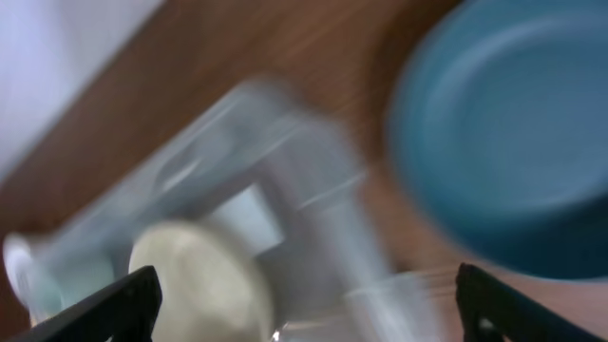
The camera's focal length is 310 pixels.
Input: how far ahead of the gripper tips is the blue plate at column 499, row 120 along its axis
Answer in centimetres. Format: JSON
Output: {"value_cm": 16.6}
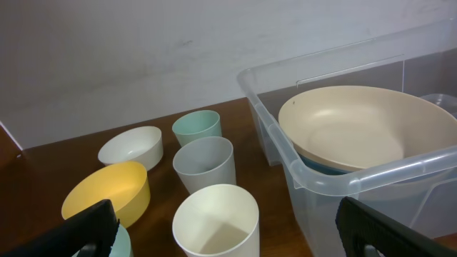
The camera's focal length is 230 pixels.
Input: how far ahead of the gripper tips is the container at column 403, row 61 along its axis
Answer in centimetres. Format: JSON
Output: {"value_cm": 33.2}
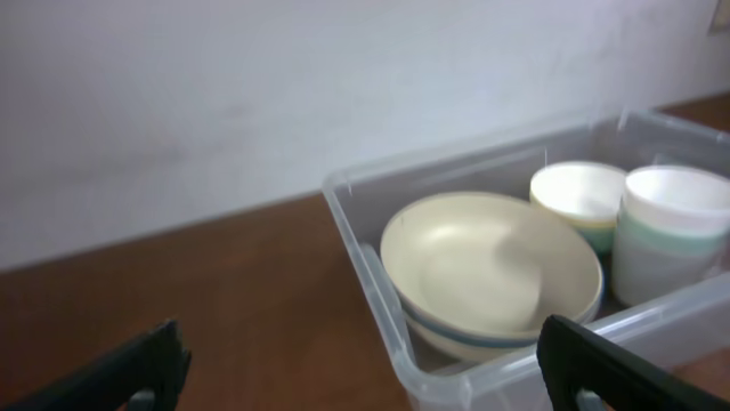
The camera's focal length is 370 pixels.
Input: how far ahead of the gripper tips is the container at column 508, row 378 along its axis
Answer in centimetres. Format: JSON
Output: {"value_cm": 6.7}
